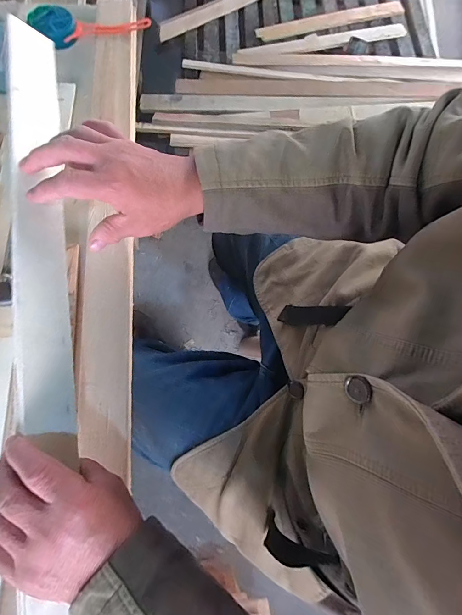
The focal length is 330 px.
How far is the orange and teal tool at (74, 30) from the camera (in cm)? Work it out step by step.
Opposite edges: (28, 12), (148, 27)
Actual span across the view ≈ 20.3 cm
Span in the image = √((148 − 28)² + (27 − 12)²) = 121 px
Depth = focal length × actual span ÷ span in the image = 330 × 20.3 ÷ 121 = 55.4 cm
